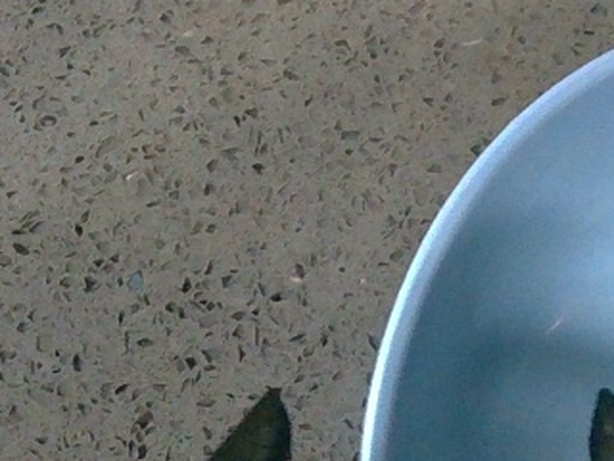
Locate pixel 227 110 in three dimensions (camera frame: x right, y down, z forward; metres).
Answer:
(-0.016, -0.025, 0.160)

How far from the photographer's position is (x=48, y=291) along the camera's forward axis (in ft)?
0.481

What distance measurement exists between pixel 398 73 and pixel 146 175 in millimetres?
56

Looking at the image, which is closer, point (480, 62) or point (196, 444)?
point (196, 444)

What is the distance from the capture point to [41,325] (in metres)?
0.144

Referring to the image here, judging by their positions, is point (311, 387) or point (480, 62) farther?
point (480, 62)

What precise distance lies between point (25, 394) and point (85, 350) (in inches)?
0.50

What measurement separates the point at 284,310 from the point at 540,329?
0.047 meters

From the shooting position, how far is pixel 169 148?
0.157m

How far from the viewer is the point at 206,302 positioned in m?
0.146

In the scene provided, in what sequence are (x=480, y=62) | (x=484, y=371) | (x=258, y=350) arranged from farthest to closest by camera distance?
(x=480, y=62), (x=258, y=350), (x=484, y=371)

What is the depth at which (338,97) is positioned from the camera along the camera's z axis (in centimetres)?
16.1

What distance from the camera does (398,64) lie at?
164 mm

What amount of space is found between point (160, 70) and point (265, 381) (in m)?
0.068

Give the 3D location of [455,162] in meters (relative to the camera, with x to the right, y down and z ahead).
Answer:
(0.031, -0.014, 0.157)

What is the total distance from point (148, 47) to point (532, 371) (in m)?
0.101

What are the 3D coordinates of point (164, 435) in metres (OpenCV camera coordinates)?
(-0.026, 0.037, 0.138)

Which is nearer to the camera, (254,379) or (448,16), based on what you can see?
(254,379)

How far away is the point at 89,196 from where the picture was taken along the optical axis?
15.3cm

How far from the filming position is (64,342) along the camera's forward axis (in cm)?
14.3

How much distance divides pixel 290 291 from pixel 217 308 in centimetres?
1.4

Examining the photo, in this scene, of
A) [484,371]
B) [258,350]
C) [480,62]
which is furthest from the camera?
[480,62]

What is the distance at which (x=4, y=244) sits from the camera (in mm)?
149
